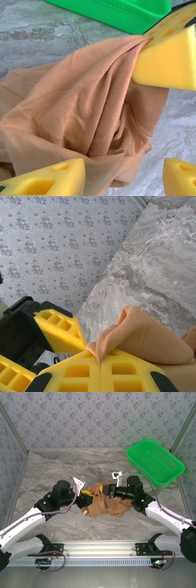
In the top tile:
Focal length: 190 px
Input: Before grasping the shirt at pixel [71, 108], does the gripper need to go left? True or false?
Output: true
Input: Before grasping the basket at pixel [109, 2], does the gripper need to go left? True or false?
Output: true
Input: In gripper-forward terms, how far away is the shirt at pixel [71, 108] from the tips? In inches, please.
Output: Something like 1.0 in.
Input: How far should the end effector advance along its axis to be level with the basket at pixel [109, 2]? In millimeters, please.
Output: Still 436 mm.
